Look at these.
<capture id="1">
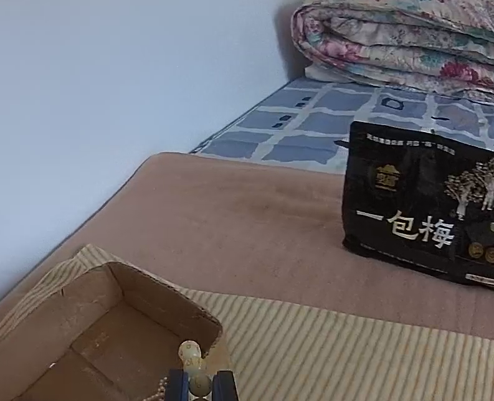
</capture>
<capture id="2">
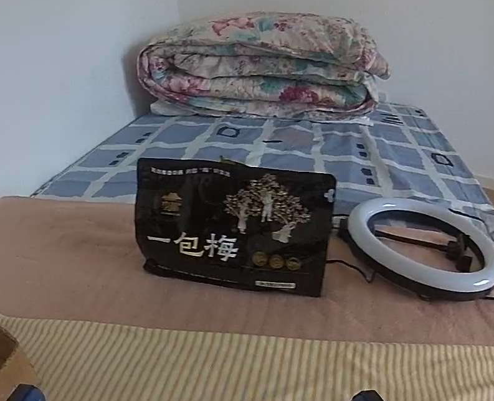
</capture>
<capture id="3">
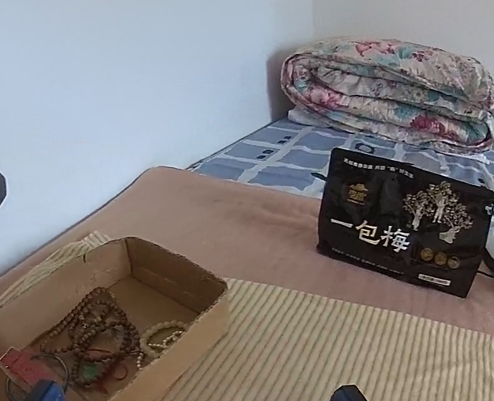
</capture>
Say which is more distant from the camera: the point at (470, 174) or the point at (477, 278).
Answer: point at (470, 174)
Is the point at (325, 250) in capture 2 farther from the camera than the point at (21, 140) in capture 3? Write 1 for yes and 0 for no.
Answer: 0
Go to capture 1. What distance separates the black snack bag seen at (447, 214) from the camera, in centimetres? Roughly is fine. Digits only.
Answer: 37
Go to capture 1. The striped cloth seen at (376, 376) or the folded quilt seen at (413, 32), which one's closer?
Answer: striped cloth
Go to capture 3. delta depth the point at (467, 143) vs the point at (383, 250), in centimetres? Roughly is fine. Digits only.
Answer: 59
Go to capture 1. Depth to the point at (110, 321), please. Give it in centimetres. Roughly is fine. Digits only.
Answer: 37
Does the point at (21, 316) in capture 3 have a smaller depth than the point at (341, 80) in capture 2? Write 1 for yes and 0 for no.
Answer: 1
